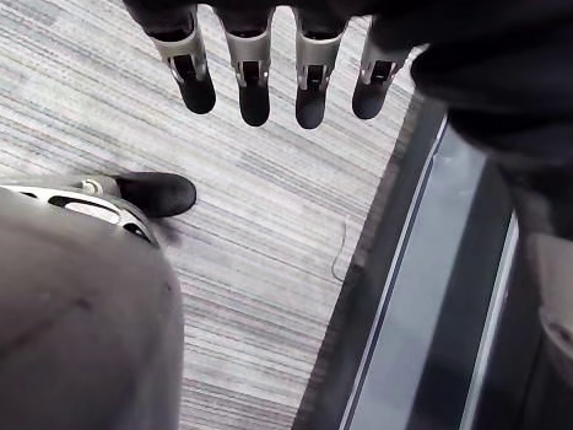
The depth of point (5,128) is 19.7 in.
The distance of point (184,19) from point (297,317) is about 22.2 in.
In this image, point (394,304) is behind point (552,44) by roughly 17.7 in.
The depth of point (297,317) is 24.3 in.
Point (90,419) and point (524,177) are 4.8 in apart.
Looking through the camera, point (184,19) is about 4.0 in away.
